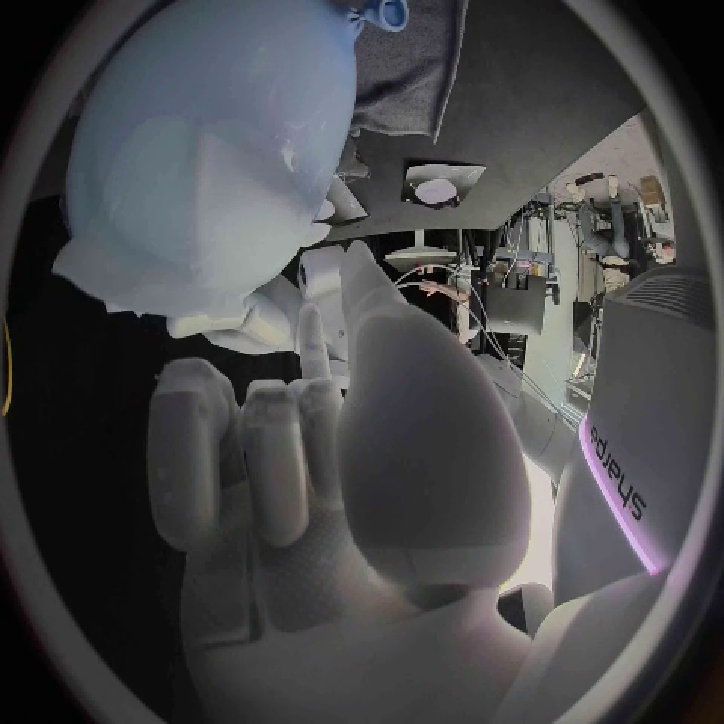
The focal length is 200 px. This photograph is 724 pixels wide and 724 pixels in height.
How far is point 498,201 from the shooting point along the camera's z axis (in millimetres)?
328

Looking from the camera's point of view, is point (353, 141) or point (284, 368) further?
point (284, 368)

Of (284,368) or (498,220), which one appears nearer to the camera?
(498,220)

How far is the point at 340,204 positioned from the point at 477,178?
27.2cm

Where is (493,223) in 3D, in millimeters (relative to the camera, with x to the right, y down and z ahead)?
(400, -321, 458)

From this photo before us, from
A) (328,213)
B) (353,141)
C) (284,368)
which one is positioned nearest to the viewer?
(353,141)

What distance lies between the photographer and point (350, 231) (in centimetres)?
58.4

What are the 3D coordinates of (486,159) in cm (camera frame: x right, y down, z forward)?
(19.9, -24.9, 21.3)

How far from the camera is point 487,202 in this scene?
34.7cm

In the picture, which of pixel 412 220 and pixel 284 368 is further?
pixel 284 368

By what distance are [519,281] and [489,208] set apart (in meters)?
1.08

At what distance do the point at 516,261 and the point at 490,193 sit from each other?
1113 mm

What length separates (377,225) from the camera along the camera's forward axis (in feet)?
1.80

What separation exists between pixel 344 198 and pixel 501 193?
0.32 metres

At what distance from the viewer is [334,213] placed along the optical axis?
1.371 feet

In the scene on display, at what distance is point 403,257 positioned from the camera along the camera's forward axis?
4.836 ft

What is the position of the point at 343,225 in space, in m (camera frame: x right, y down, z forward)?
(-0.034, -0.288, 0.490)

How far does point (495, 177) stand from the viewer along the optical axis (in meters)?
0.25

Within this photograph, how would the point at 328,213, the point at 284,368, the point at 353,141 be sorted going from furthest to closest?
the point at 284,368 → the point at 328,213 → the point at 353,141

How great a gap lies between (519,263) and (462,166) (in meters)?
1.25

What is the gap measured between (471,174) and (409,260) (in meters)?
1.32

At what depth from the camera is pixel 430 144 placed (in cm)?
21.0

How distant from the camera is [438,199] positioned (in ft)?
1.19
